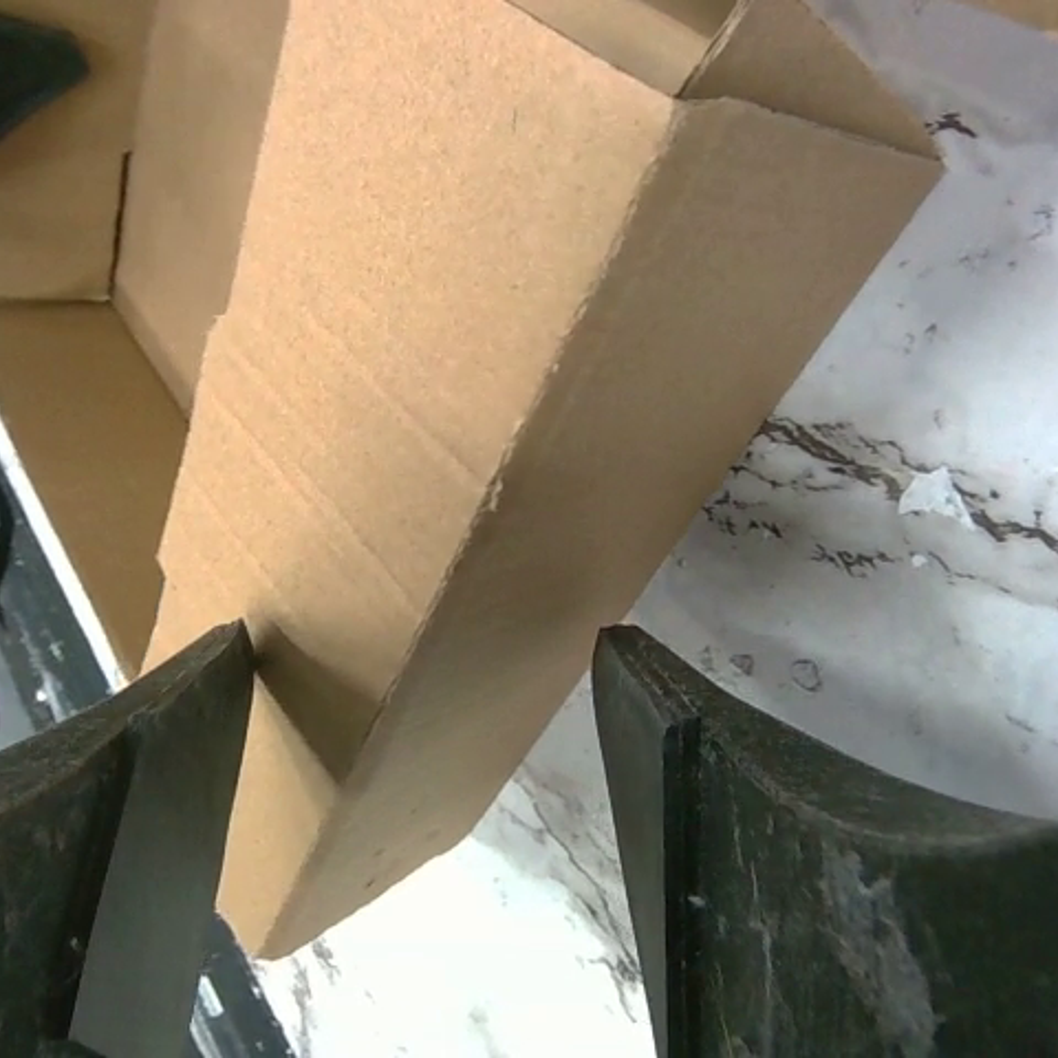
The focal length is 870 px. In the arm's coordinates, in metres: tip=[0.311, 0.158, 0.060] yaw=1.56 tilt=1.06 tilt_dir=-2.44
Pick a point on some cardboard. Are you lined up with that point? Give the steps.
Cardboard: at (534, 281)
Where the gripper would land, going straight down: (423, 639)
Gap right in the picture ≈ 0.046 m
Gap up in the picture ≈ 0.054 m
Picture right, in the arm's axes = (cos(yaw), sin(yaw)) = (cos(1.56), sin(1.56)) = (0.011, 1.000)
Picture up, in the arm's axes = (-sin(yaw), cos(yaw)) = (-1.000, 0.011)
Move = gap right * picture right + gap up * picture up = 0.046 * (0.011, 1.000) + 0.054 * (-1.000, 0.011) = (-0.053, 0.047) m
Target = tip + move = (0.311, 0.158) + (-0.053, 0.047) = (0.258, 0.205) m
Distance to move = sqrt((-0.053)^2 + 0.047^2) = 0.071 m
Lined up (within 0.02 m)? 0.071 >= 0.02, so no
